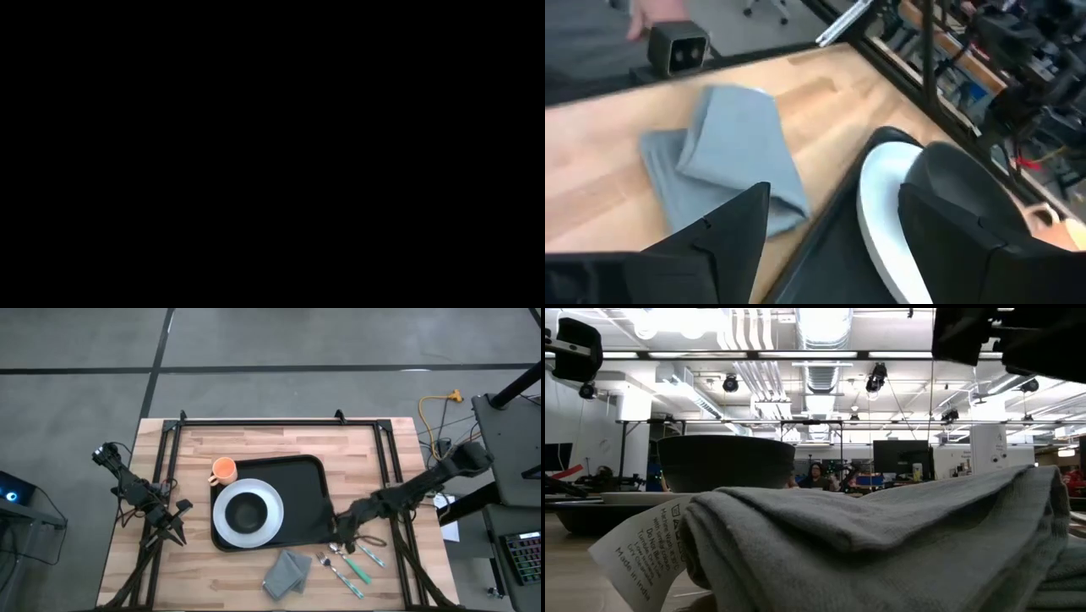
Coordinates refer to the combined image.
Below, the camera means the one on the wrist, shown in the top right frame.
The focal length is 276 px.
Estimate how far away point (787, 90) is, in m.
0.38
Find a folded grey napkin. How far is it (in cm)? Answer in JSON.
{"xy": [726, 160], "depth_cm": 21.1}
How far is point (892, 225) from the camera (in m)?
0.30
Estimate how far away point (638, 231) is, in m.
0.18
